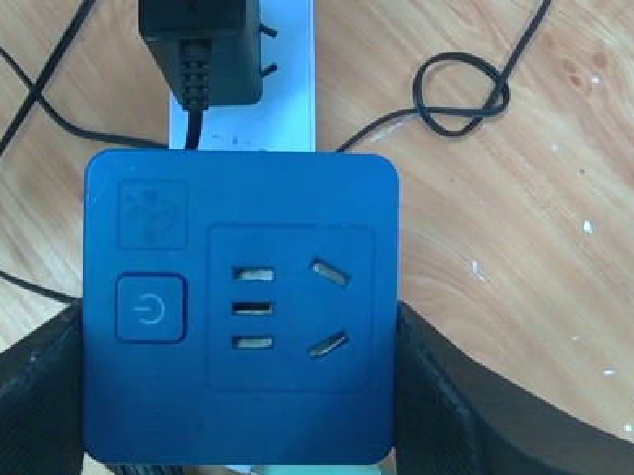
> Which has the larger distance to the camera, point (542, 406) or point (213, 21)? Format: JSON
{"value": "point (213, 21)"}
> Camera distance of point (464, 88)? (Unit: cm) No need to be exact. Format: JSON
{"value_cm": 24}
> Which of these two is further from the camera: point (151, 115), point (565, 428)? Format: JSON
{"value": "point (151, 115)"}
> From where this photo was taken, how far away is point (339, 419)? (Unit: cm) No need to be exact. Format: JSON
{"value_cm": 13}
